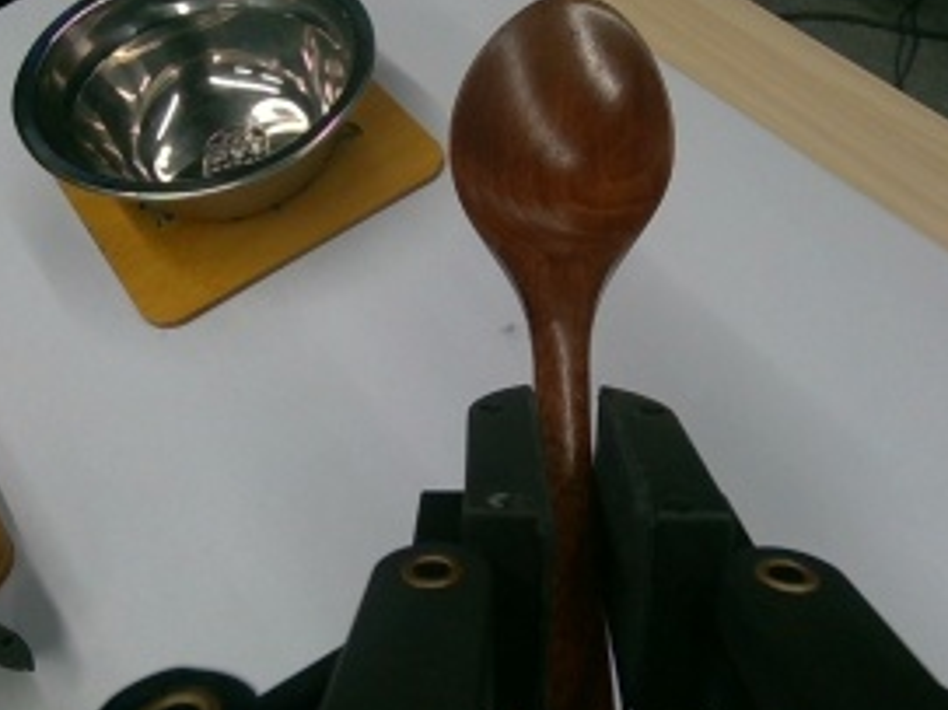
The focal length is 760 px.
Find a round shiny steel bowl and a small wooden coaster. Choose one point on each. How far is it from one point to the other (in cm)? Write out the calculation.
Round shiny steel bowl: at (194, 78), depth ≈ 33.4 cm
Small wooden coaster: at (183, 260), depth ≈ 30.3 cm
Offset across the image ≈ 8.6 cm
Depth offset = 33.4 - 30.3 = 3.1 cm
Straight-line distance = √(offset across the image² + depth offset²) = √(8.6² + 3.1²) = 9.1 cm
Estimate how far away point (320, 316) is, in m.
0.294
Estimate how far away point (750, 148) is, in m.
0.326
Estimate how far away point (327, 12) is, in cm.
31.3
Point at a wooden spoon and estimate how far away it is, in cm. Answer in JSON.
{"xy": [557, 131], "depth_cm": 11.1}
